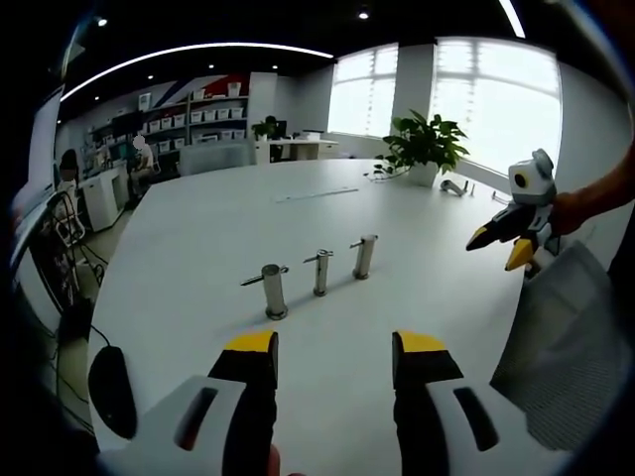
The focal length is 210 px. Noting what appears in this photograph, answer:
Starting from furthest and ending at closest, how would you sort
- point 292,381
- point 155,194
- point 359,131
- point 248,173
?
point 359,131 > point 248,173 > point 155,194 > point 292,381

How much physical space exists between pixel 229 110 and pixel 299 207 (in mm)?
4987

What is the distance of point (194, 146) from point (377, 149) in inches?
111.91

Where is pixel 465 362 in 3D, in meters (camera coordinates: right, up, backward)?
(0.152, -0.137, -0.173)

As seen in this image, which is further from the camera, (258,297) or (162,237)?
(162,237)

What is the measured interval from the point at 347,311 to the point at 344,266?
9.2cm

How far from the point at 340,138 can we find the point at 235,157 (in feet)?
10.47

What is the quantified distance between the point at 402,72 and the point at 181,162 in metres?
3.10

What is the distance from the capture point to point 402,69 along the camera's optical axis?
219.0 centimetres

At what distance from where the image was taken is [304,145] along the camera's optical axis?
3.41 metres

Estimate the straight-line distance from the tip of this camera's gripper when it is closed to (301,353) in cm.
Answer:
9.5

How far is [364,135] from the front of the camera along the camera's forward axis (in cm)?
325.8

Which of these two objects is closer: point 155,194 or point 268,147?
point 155,194

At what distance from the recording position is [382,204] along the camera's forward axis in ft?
1.95

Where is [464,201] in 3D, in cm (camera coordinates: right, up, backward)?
(58.7, 17.9, -78.6)

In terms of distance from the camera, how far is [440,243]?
0.42 m

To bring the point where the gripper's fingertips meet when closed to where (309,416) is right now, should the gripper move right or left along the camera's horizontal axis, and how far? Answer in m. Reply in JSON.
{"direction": "left", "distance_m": 0.023}

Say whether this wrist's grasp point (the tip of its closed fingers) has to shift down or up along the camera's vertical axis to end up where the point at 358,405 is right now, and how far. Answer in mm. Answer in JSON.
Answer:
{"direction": "down", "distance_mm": 84}

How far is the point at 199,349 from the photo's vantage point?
0.17 m

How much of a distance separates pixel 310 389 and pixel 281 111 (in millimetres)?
5763

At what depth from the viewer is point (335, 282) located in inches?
11.32

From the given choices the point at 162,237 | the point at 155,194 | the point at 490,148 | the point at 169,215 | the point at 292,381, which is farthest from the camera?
the point at 490,148

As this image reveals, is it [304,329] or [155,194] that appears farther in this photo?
[155,194]

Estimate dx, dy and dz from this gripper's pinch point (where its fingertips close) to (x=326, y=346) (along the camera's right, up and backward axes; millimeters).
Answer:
(-9, -49, -81)

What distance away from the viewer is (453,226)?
51.0 cm

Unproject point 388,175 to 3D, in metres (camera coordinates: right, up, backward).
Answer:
(0.283, 0.340, -0.998)

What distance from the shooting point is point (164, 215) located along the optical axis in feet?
1.40
